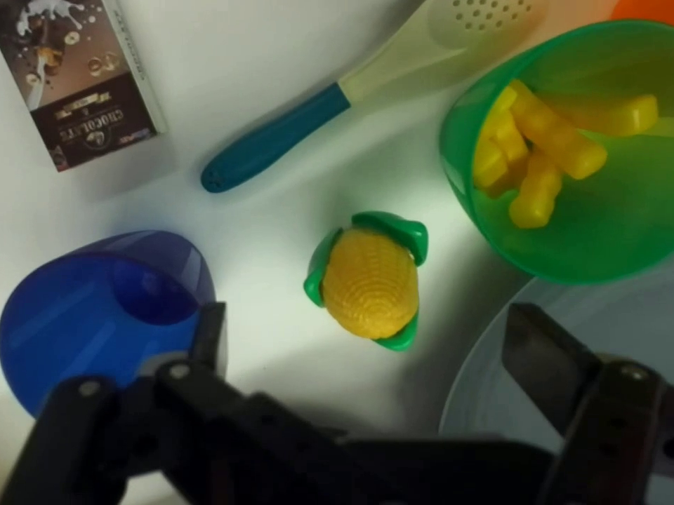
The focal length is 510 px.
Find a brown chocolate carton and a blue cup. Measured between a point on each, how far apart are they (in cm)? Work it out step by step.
Brown chocolate carton: at (82, 76), depth ≈ 20.8 cm
Blue cup: at (72, 308), depth ≈ 22.6 cm
Offset in the image plane ≈ 9.7 cm
Depth offset = 22.6 - 20.8 = 1.8 cm
Total distance = sqrt(offset in the image plane^2 + depth offset^2) = sqrt(9.7^2 + 1.8^2) = 9.9 cm
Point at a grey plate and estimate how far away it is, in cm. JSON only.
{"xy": [483, 403], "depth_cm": 25.9}
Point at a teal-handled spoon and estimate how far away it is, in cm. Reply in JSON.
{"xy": [374, 78], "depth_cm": 21.4}
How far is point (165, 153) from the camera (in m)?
0.236
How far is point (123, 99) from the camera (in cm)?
21.0
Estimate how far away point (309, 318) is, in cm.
25.8
